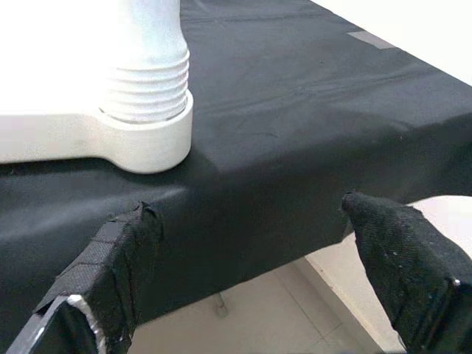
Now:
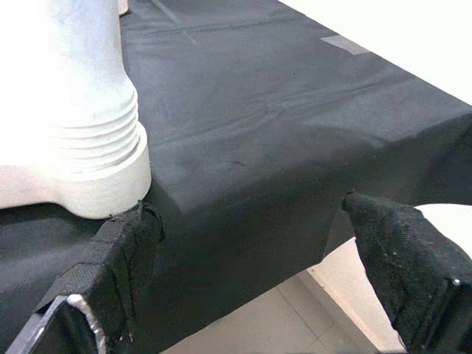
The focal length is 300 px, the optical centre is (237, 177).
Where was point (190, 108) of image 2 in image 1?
[224, 86]
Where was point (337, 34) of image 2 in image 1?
[363, 29]
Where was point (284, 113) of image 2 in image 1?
[313, 96]
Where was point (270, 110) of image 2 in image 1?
[299, 92]
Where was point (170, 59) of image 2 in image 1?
[203, 43]
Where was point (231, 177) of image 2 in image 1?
[265, 146]
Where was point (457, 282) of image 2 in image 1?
on the gripper
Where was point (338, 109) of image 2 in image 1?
[365, 95]
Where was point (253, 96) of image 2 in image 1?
[283, 79]
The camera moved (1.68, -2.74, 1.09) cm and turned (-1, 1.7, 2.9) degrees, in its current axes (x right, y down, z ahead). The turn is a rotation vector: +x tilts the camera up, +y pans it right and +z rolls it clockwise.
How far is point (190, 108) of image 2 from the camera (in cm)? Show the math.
Match in image 1: (224, 86)
Lens distortion: small
Without the rotation = (224, 86) rotated by (1, -1.7, -2.9) degrees = (210, 81)
Parallax in y = 81 − 108 = -27 px
Pixels from centre = 81 − 177 = -96 px
Depth = (focal length × move down − pixels from centre × move ahead) / parallax = (300 × (-2.74) − (-96) × 1.09) / (-27) = (-822 − (-104.64)) / (-27) = -717.36 / (-27) = 26.6 cm
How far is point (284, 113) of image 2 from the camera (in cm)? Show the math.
Match in image 1: (313, 96)
Lens distortion: small
Without the rotation = (313, 96) rotated by (1, -1.7, -2.9) degrees = (300, 87)
Parallax in y = 87 − 113 = -26 px
Pixels from centre = 87 − 177 = -90 px
Depth = (focal length × move down − pixels from centre × move ahead) / parallax = (300 × (-2.74) − (-90) × 1.09) / (-26) = (-822 − (-98.1)) / (-26) = -723.9 / (-26) = 27.8 cm
